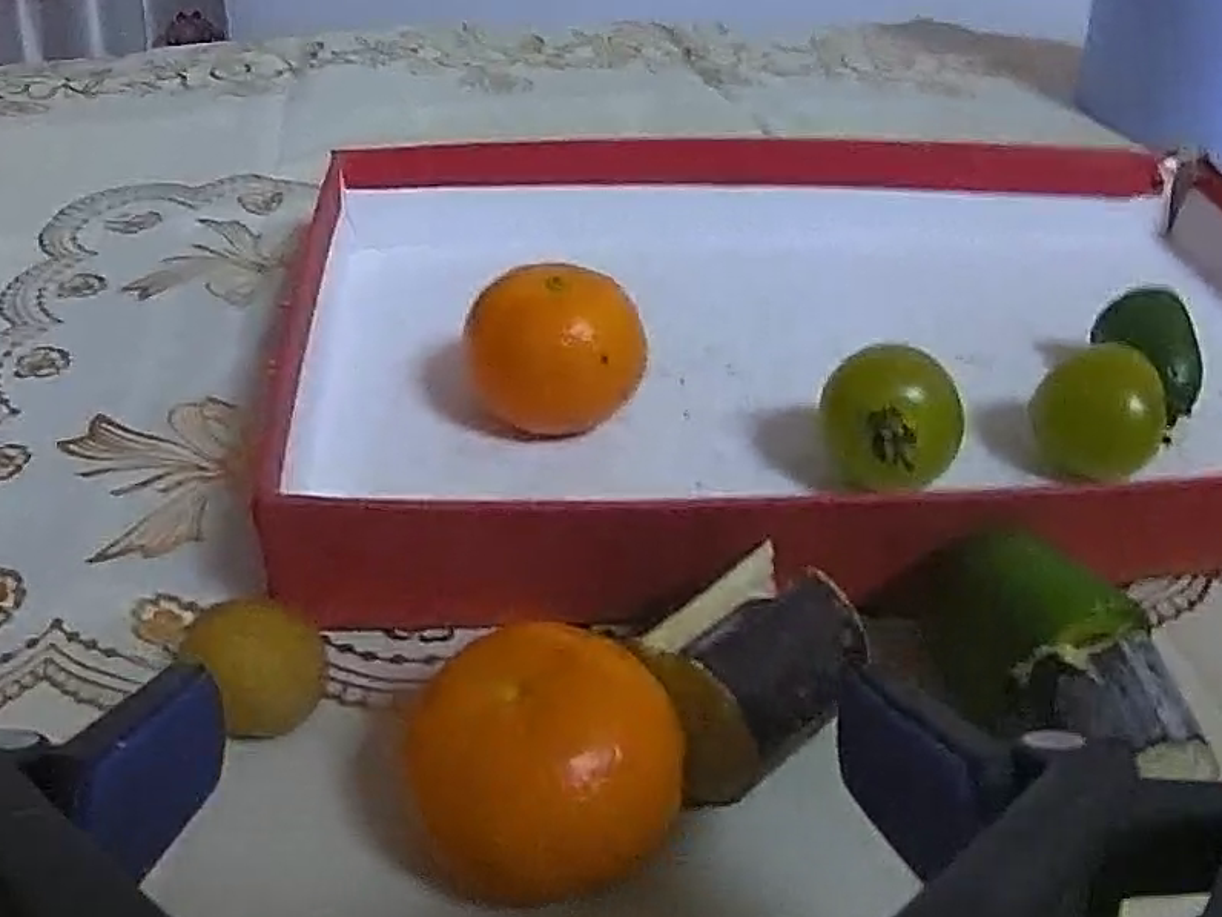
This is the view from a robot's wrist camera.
### If the green fruit at (x=892, y=417) stays put and the orange at (x=544, y=748) is nudged sideways toward it, is the orange at (x=544, y=748) nudged left or right?
right

### In a mirrored copy of this image, which would be further right, the orange at (x=544, y=748) or the green fruit at (x=892, y=417)?
the orange

### Adding atmospheric haze in post, where far objects fade toward gray, which of the orange at (x=544, y=748) or the green fruit at (x=892, y=417) would fade more toward gray?
the green fruit

